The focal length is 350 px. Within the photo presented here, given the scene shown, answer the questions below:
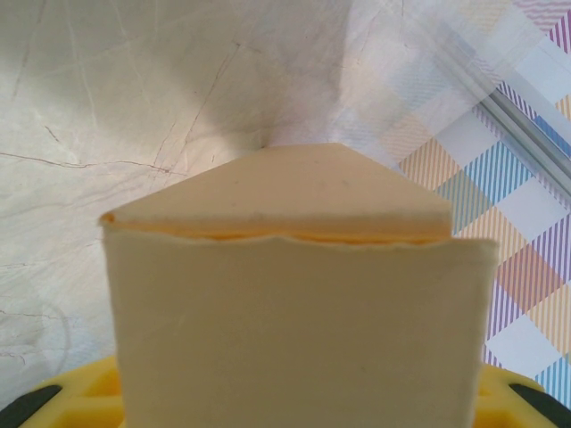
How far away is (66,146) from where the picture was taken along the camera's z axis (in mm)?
94

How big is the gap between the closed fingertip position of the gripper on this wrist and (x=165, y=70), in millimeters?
80

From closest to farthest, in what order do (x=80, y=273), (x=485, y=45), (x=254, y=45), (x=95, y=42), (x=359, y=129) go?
(x=95, y=42) → (x=254, y=45) → (x=80, y=273) → (x=359, y=129) → (x=485, y=45)

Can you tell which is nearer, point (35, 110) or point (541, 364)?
point (35, 110)

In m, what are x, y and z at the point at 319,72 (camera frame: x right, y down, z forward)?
(0.017, -0.061, 0.149)

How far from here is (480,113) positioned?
0.659 meters

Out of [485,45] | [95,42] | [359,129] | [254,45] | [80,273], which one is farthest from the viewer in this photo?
[485,45]

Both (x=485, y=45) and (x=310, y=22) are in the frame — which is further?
(x=485, y=45)

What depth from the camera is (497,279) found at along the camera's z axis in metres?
0.623

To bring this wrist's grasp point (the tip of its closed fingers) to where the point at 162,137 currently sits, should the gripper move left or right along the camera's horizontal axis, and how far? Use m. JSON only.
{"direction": "left", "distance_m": 0.040}

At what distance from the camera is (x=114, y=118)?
0.315 feet

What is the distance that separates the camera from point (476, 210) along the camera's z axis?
2.115 feet

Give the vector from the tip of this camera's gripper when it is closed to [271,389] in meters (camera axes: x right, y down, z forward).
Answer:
(-0.002, -0.011, -0.045)

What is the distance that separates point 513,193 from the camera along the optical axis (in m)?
0.639

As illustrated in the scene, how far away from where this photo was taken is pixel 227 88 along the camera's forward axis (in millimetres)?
118

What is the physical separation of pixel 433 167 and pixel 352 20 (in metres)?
0.598

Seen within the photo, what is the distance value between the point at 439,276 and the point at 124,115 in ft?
0.297

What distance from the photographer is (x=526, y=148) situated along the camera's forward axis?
62.3 centimetres

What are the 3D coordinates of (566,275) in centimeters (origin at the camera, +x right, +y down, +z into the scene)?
(50.0, 10.5, 60.7)

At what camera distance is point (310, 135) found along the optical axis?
0.678 feet

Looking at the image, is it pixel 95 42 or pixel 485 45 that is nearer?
pixel 95 42

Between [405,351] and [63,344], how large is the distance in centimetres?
27.5

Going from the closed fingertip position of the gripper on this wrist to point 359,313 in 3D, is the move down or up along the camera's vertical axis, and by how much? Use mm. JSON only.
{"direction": "up", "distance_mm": 22}

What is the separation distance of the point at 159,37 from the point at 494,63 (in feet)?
1.392

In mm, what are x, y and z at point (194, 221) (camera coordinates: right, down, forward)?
(-12, 1, 49)

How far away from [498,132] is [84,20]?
74.1 centimetres

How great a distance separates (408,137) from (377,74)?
0.881ft
